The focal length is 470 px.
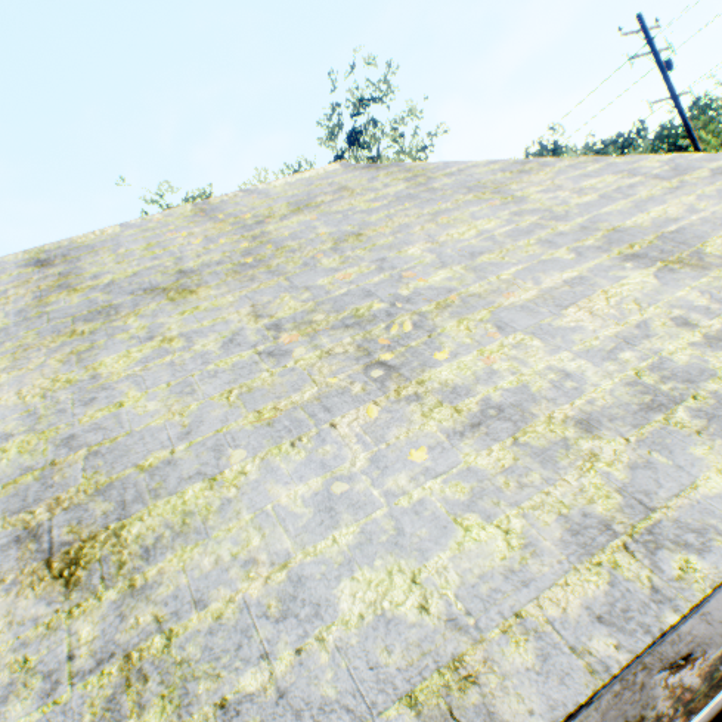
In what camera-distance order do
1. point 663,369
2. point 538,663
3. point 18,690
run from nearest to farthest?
point 538,663 < point 18,690 < point 663,369

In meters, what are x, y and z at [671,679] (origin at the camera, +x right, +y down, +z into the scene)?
(1.12, 1.16, 1.68)

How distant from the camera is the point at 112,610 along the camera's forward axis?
196 centimetres

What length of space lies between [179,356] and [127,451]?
0.97 meters

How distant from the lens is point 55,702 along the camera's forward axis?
1.69 m

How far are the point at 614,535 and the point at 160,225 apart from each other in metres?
6.20

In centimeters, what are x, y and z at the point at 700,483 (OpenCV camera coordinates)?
(154, 56, 215)

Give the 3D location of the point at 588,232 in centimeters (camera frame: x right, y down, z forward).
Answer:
(210, -118, 446)

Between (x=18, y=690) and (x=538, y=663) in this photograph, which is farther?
(x=18, y=690)

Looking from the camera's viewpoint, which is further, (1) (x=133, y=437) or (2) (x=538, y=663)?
(1) (x=133, y=437)

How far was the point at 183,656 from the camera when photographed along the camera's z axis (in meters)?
1.78

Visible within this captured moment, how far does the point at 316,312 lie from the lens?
12.7 ft

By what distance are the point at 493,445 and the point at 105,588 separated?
1972mm

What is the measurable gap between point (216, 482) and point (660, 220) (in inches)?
177

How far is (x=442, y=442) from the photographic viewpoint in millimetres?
2535

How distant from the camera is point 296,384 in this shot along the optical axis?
10.2 ft

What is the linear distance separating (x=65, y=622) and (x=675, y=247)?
191 inches

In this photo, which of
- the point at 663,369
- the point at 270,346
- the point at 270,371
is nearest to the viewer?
the point at 663,369

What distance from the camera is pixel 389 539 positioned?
209cm

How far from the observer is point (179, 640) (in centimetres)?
183

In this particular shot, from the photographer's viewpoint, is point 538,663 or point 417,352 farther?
point 417,352

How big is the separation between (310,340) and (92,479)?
167cm

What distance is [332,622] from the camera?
182 centimetres
